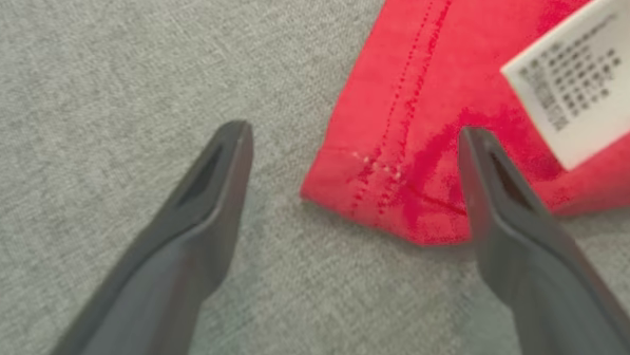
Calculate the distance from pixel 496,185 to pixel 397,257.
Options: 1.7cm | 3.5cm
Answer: 3.5cm
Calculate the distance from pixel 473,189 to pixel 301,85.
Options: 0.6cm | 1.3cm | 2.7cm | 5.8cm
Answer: 5.8cm
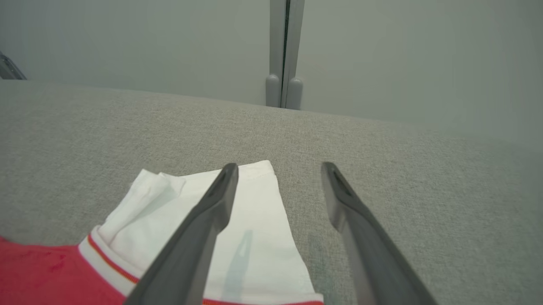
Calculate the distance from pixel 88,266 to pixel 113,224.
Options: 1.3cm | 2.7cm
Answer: 2.7cm
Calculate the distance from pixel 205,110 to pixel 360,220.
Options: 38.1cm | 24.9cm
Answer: 24.9cm
